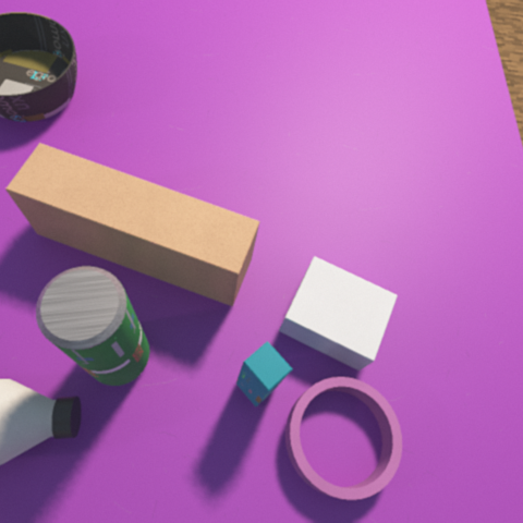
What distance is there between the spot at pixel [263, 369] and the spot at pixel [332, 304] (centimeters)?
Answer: 11
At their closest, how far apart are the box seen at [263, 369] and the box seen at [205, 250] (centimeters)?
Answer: 6
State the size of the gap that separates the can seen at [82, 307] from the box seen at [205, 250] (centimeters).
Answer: 5
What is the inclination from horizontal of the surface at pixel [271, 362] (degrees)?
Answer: 0
